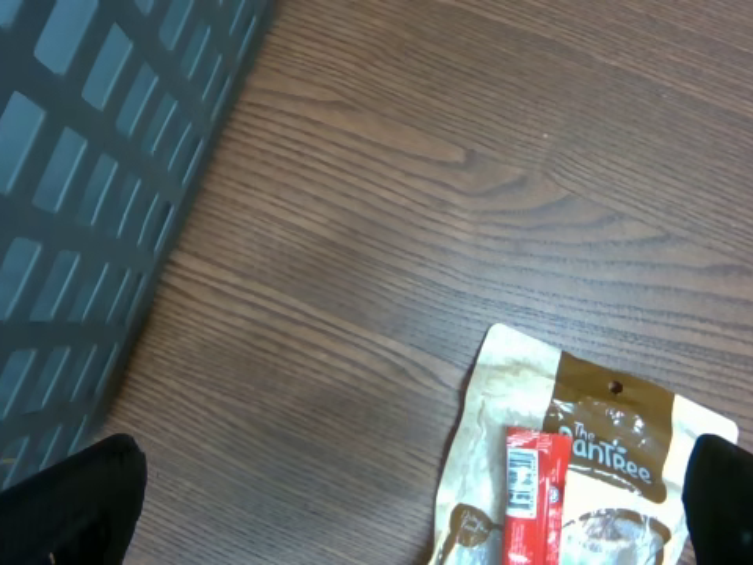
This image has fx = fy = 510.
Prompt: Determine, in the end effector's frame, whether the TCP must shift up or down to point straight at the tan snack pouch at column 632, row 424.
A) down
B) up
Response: A) down

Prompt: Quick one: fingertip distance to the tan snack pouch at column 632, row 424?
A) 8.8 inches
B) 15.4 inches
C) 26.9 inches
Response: A) 8.8 inches

